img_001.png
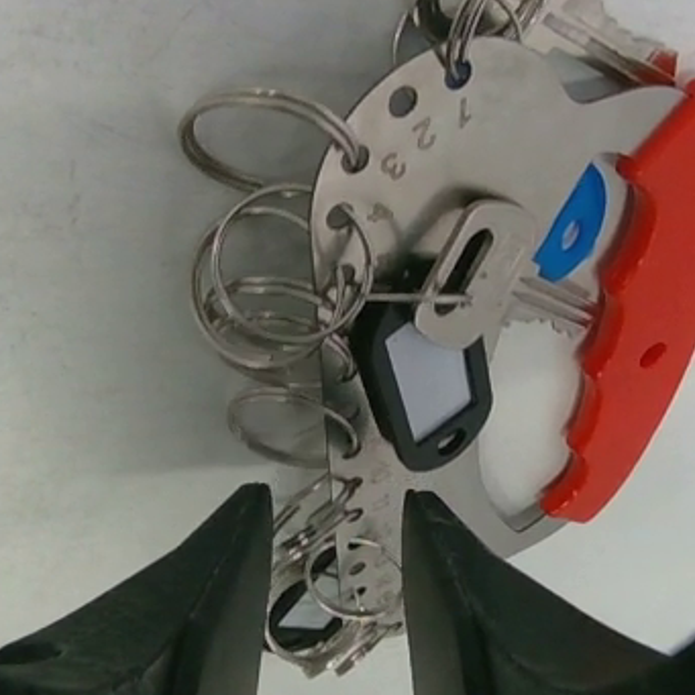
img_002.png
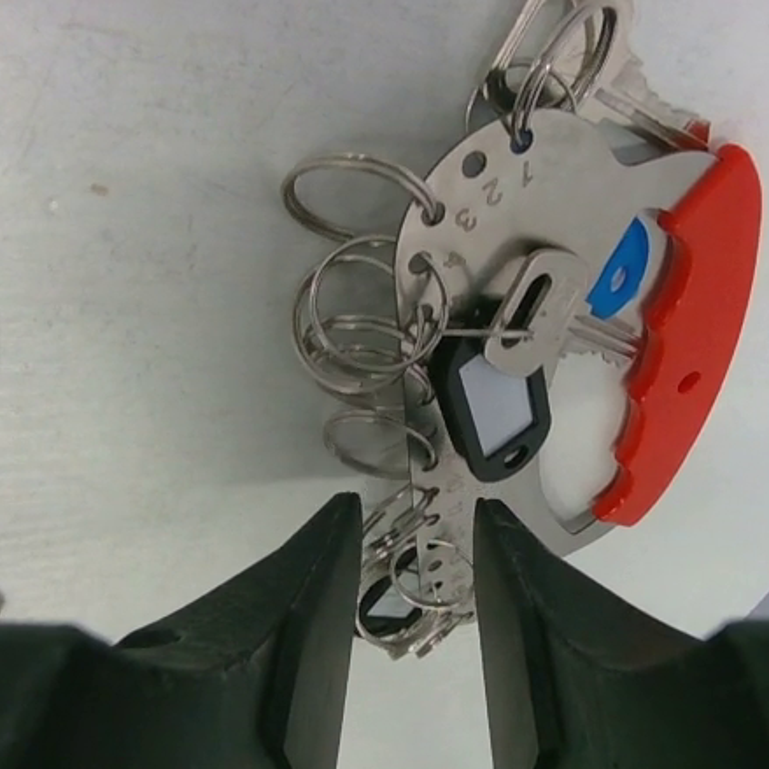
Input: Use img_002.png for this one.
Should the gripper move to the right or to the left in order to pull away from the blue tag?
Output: left
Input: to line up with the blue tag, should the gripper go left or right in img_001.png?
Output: right
